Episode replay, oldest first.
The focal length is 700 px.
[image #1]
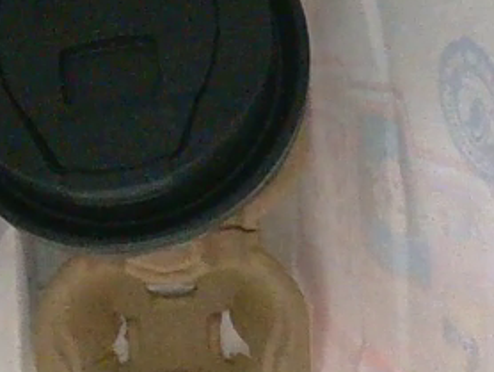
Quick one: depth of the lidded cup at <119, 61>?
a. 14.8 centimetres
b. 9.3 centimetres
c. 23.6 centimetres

a. 14.8 centimetres

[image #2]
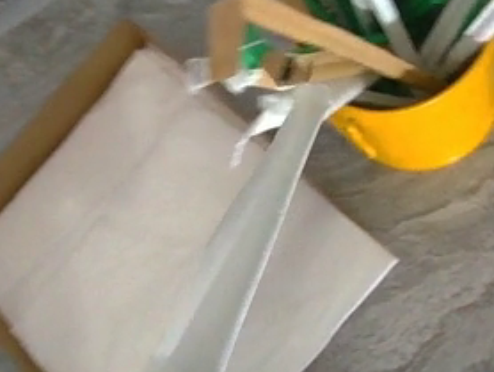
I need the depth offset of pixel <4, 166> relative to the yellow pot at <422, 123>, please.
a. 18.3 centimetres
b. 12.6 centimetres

b. 12.6 centimetres

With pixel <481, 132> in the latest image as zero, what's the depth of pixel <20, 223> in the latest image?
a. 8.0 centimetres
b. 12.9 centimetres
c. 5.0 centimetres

a. 8.0 centimetres

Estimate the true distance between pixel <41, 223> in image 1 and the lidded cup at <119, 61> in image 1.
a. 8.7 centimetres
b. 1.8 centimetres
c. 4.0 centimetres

c. 4.0 centimetres

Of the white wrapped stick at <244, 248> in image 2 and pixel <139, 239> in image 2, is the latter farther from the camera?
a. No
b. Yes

b. Yes

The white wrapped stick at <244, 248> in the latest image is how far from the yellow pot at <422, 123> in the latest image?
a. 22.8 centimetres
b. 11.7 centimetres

a. 22.8 centimetres

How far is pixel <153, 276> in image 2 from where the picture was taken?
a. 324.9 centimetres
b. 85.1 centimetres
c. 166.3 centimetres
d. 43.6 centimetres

d. 43.6 centimetres

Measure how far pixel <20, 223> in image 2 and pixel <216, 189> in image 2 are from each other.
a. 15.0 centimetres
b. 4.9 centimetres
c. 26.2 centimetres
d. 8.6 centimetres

a. 15.0 centimetres

